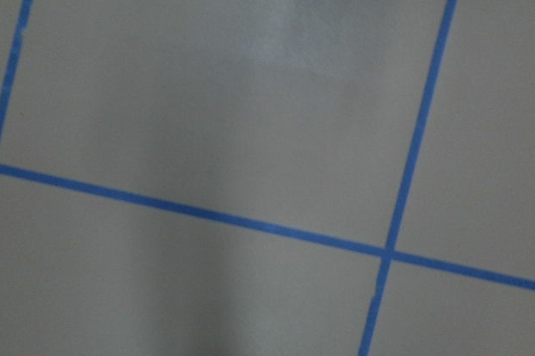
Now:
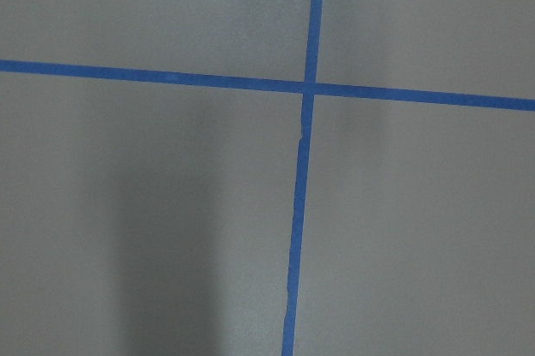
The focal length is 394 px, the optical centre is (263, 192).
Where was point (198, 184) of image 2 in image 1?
[277, 321]
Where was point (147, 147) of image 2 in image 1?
[237, 284]
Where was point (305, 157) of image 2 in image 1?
[374, 312]
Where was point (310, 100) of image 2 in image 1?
[386, 263]
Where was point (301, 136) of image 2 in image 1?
[374, 293]
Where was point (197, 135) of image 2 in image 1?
[283, 279]
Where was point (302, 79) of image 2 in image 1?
[382, 245]
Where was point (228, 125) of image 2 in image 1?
[311, 274]
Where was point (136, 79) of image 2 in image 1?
[237, 224]
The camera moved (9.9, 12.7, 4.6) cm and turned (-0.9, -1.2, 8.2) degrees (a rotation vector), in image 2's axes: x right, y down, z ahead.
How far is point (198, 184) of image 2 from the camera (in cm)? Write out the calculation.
In image 1: (277, 321)
Lens distortion: small
Without the rotation = (277, 321) rotated by (0.9, 1.2, -8.2) degrees = (303, 310)
Shift in y = 310 − 184 = 126 px
Pixels from centre = 310 − 192 = 118 px
Depth = (focal length × move down − pixels from centre × move ahead) / shift = (394 × 12.7 − 118 × 4.6) / 126 = (5003.8 − 542.8) / 126 = 4461 / 126 = 35.4 cm
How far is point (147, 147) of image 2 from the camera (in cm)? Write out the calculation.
In image 1: (237, 284)
Lens distortion: small
Without the rotation = (237, 284) rotated by (0.9, 1.2, -8.2) degrees = (258, 280)
Shift in y = 280 − 147 = 133 px
Pixels from centre = 280 − 192 = 88 px
Depth = (focal length × move down − pixels from centre × move ahead) / shift = (394 × 12.7 − 88 × 4.6) / 133 = (5003.8 − 404.8) / 133 = 4599 / 133 = 34.6 cm
